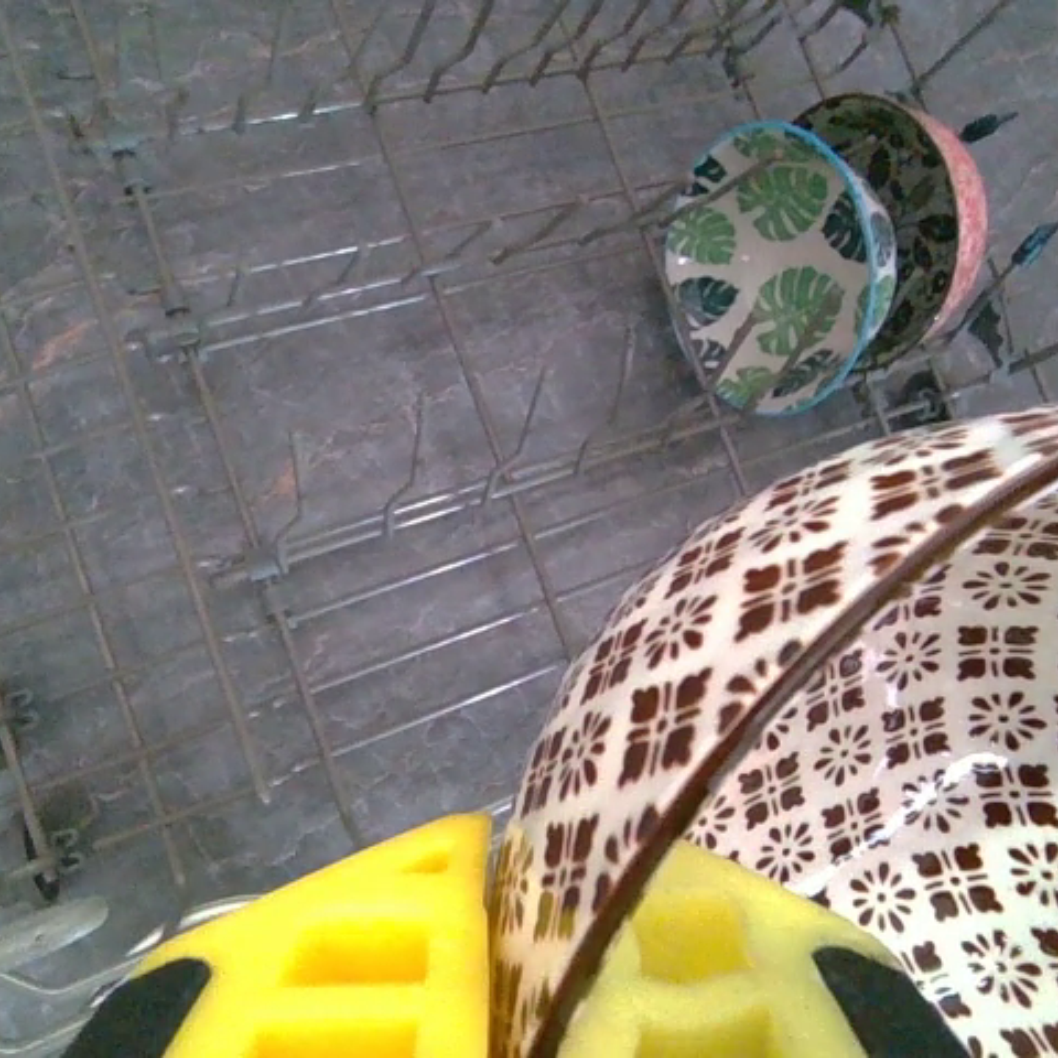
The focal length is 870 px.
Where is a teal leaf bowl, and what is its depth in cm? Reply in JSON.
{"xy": [779, 265], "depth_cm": 41.9}
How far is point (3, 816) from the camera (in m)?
0.332
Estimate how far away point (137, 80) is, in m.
0.399
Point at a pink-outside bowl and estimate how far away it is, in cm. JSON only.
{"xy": [926, 203], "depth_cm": 33.9}
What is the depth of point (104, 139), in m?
0.388
